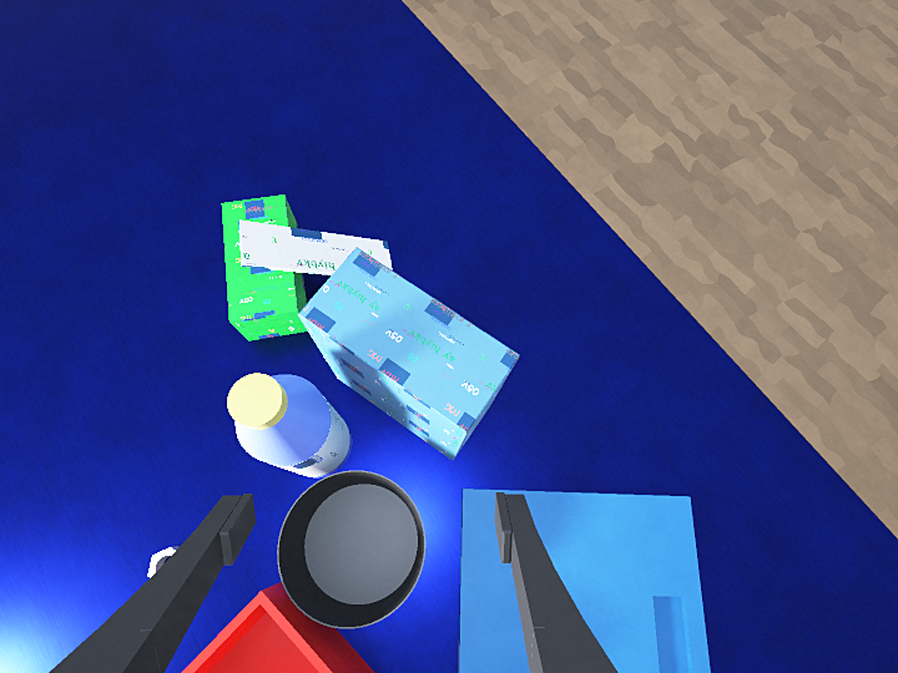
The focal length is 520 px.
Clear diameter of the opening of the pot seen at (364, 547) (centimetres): 10.5 cm
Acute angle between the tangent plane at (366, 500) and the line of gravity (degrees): 90 degrees
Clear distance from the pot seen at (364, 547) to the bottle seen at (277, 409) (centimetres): 0.9 cm
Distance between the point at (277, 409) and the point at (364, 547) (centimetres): 20.1 cm
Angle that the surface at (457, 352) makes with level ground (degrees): 0 degrees
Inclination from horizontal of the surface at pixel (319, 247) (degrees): 31 degrees
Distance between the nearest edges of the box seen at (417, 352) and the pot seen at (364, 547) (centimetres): 4.6 cm
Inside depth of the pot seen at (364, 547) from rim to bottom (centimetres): 6.0 cm
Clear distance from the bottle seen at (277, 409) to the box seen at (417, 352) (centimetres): 2.7 cm
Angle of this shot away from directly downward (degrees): 19 degrees
